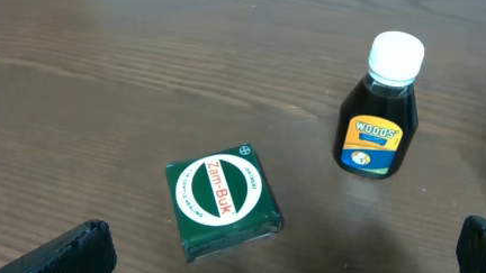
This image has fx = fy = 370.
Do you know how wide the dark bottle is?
4.6 centimeters
